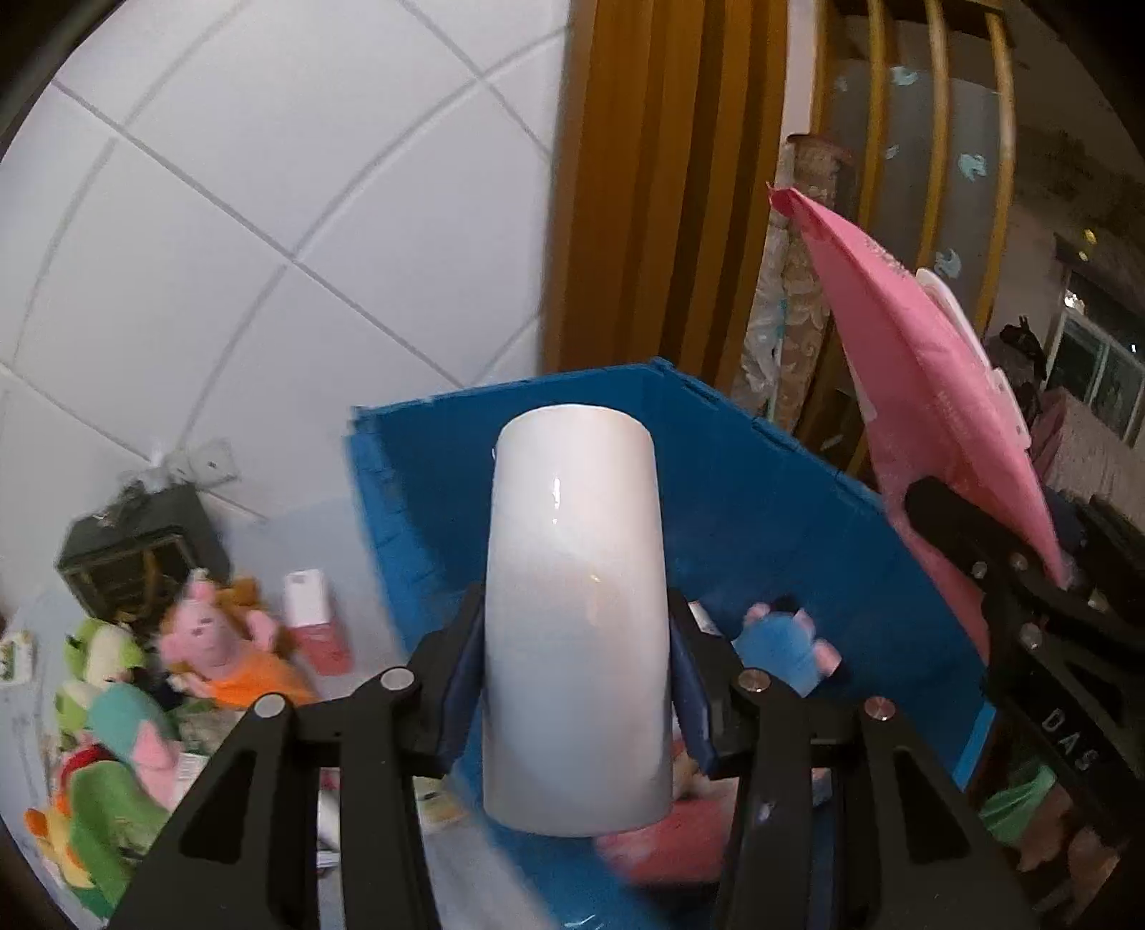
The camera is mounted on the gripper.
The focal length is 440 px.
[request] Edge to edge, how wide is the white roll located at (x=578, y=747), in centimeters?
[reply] 4 centimeters
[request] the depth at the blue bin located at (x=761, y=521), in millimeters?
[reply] 478 millimeters
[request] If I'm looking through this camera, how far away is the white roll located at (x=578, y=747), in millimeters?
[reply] 77 millimeters
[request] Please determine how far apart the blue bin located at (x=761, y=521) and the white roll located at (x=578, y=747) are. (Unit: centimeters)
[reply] 46 centimeters
